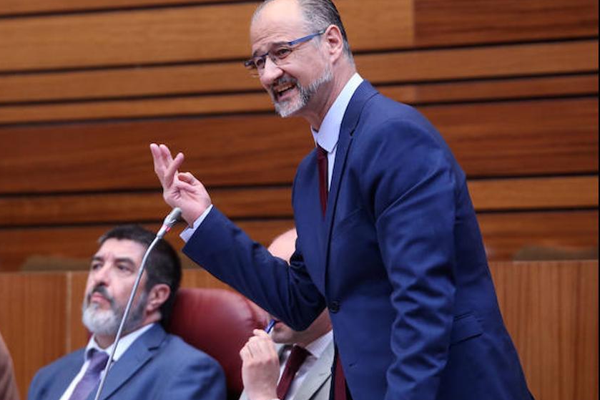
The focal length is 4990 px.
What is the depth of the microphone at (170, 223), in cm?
913.3
